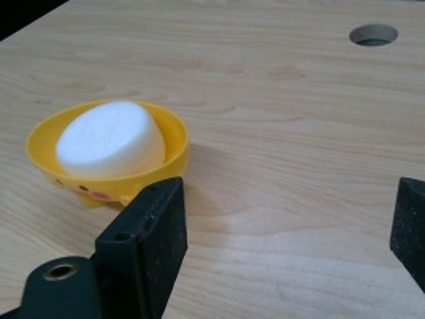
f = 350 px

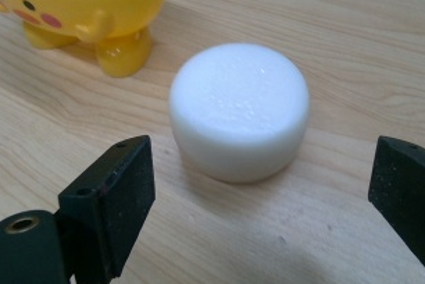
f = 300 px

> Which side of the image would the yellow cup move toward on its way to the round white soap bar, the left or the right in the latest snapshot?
right
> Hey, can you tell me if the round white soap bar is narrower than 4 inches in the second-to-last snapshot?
yes
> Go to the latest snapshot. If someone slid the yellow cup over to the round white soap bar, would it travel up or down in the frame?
down
